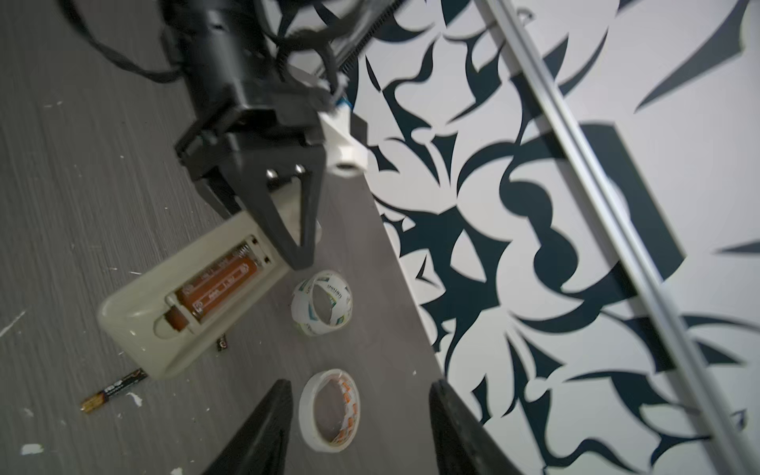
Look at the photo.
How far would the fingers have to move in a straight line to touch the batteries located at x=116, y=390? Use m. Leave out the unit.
0.267
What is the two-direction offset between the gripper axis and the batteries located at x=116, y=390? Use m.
left 0.215, down 0.128
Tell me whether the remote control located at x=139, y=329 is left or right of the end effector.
left
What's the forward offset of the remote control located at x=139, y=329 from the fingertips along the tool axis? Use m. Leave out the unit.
0.032
